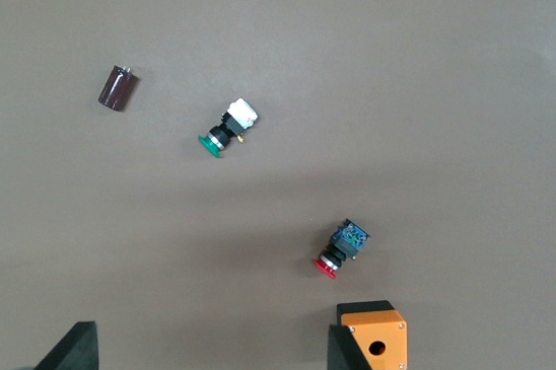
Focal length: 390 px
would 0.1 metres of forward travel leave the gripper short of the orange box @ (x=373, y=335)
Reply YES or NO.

YES.

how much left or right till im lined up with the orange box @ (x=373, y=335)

Right 0.184 metres.

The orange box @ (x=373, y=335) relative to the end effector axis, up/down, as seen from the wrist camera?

Down 0.166 metres.

